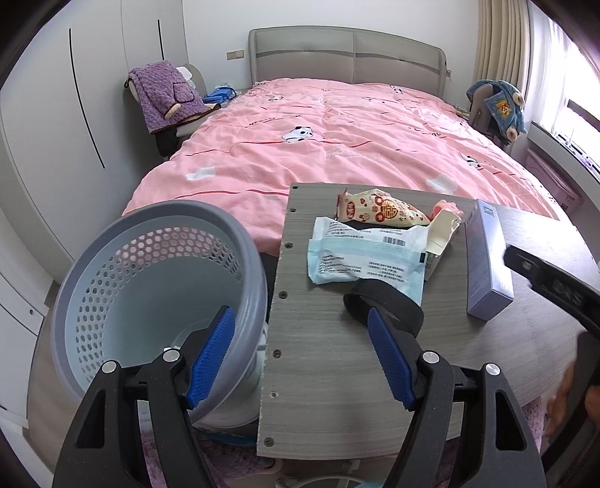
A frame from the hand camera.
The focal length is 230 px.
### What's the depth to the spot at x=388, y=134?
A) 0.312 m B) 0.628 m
B) 0.628 m

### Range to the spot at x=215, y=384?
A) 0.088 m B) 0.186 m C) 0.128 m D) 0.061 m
C) 0.128 m

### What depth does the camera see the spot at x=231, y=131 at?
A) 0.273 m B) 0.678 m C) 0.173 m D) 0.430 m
B) 0.678 m

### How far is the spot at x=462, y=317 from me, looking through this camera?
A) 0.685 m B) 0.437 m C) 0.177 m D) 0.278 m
C) 0.177 m

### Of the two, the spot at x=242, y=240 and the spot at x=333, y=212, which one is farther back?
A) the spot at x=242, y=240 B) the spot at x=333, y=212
B) the spot at x=333, y=212

